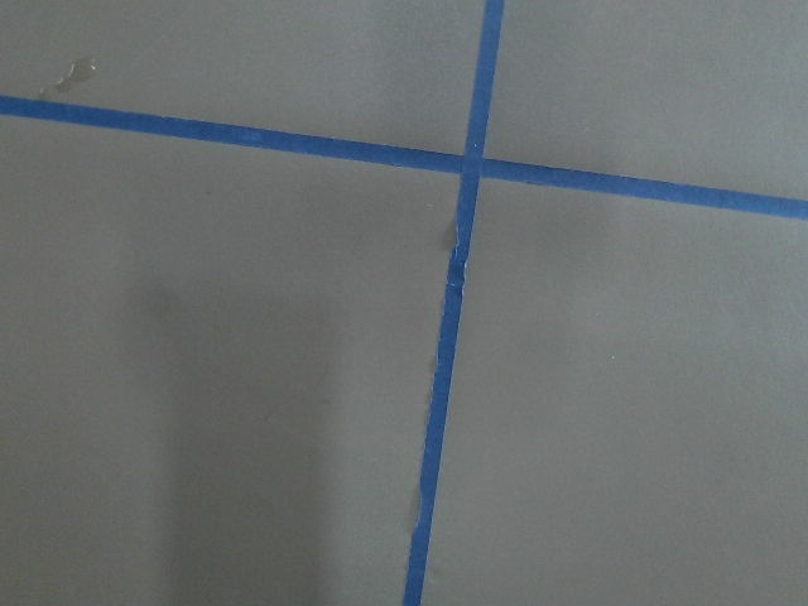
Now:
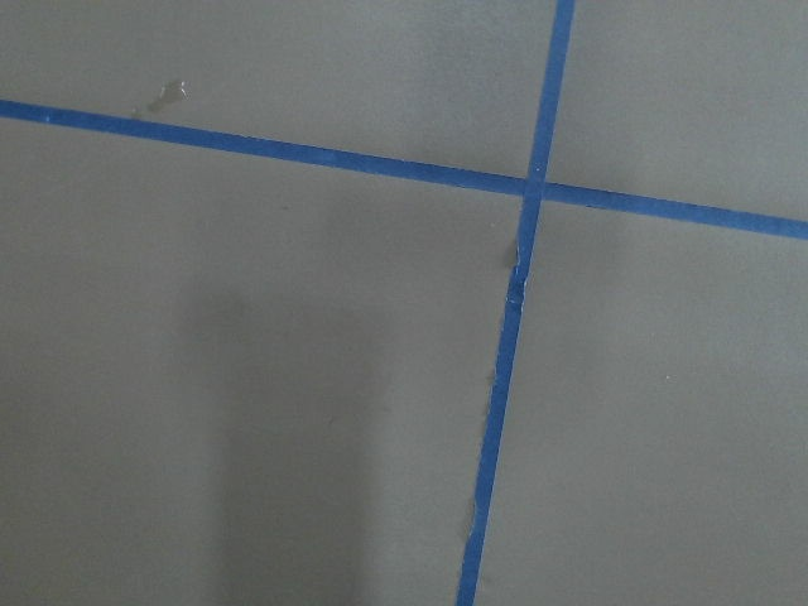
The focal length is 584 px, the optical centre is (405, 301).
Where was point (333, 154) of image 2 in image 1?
[259, 134]
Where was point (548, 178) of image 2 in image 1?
[486, 154]
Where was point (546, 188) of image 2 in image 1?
[484, 165]
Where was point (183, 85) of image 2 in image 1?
[93, 62]
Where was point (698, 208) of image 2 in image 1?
[641, 182]
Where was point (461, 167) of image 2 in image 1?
[395, 144]
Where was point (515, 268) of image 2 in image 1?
[455, 249]
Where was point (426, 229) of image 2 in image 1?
[360, 211]
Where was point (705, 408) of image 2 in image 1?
[651, 387]
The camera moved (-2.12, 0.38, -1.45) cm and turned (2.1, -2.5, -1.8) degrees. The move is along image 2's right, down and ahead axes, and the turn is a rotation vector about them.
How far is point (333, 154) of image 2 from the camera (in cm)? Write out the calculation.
Same point in image 1: (259, 134)
Lens distortion: small
Without the rotation = (259, 134) rotated by (-2.1, 2.5, 1.8) degrees = (292, 154)
Shift in x = 292 − 333 = -41 px
Pixels from centre = 292 − 405 = -113 px
Depth = (focal length × move right − pixels from centre × move ahead) / shift = (584 × (-2.12) − (-113) × (-1.45)) / (-41) = (-1238.08 − 163.85) / (-41) = -1401.93 / (-41) = 34.2 cm
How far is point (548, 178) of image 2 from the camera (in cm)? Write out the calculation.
Same point in image 1: (486, 154)
Lens distortion: small
Without the rotation = (486, 154) rotated by (-2.1, 2.5, 1.8) degrees = (516, 179)
Shift in x = 516 − 548 = -32 px
Pixels from centre = 516 − 405 = 111 px
Depth = (focal length × move right − pixels from centre × move ahead) / shift = (584 × (-2.12) − 111 × (-1.45)) / (-32) = (-1238.08 − (-160.95)) / (-32) = -1077.13 / (-32) = 33.7 cm
